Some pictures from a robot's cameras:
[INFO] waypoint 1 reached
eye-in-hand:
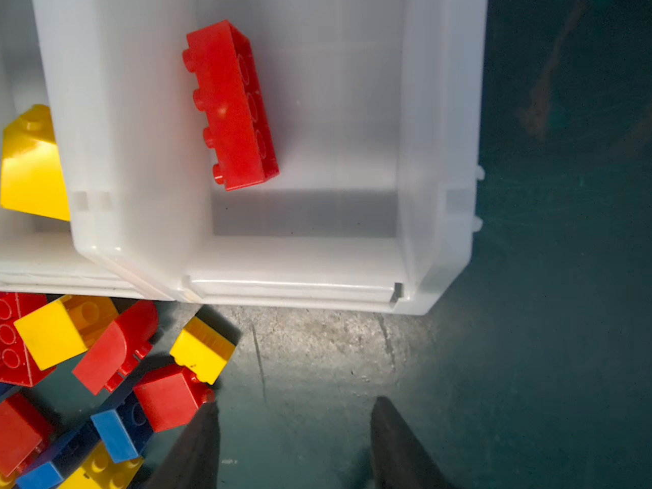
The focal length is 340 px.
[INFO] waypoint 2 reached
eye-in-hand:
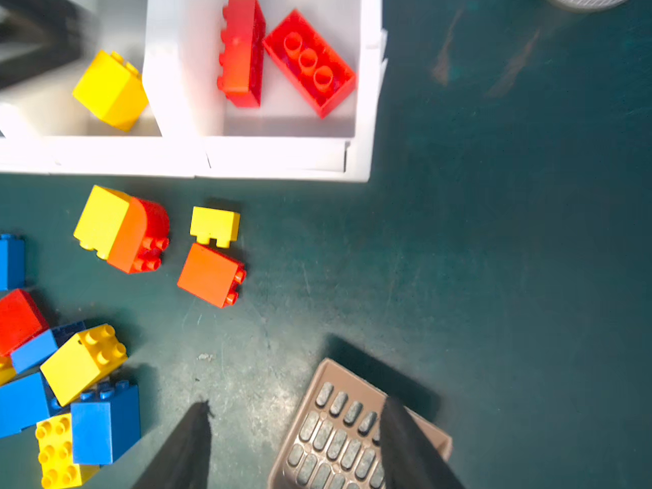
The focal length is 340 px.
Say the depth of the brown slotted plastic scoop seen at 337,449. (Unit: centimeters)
Approx. 24.2 centimeters
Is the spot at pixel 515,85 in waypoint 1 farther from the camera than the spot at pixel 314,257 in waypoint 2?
No
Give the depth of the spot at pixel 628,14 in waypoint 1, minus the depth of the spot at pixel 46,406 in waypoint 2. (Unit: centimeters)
-7.2 centimeters
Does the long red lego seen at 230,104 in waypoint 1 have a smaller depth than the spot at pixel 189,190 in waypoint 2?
Yes
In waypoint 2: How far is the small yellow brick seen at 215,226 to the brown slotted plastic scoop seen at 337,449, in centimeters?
Approx. 16.8 centimeters
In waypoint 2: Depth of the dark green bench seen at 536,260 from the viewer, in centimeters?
Approx. 24.2 centimeters
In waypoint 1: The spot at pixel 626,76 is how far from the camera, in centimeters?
Approx. 15.9 centimeters
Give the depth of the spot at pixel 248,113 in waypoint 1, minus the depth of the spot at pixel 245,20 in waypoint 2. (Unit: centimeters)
-8.8 centimeters
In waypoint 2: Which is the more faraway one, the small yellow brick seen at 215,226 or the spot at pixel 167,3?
The small yellow brick seen at 215,226
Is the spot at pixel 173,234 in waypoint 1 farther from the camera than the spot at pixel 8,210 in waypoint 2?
No
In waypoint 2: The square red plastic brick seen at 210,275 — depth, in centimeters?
Approx. 24.0 centimeters
